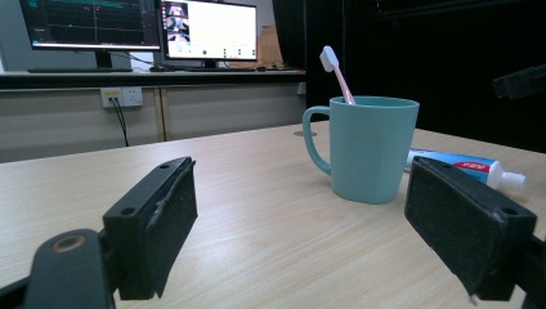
Operator: How far is point (457,215) from me, looking through this camera?
Robot: The depth is 0.08 m.
Operator: How far is point (108,63) from me, looking through this camera?
Robot: The depth is 1.59 m.
Operator: How far is point (137,44) from me, looking through this camera?
Robot: The depth is 1.57 m.
Operator: How far is point (277,99) from me, looking through this camera?
Robot: The depth is 1.79 m.
Operator: How far is point (493,255) from me, looking through this camera?
Robot: The depth is 0.06 m.
Operator: How far is point (164,135) from me, looking through this camera?
Robot: The depth is 1.44 m.
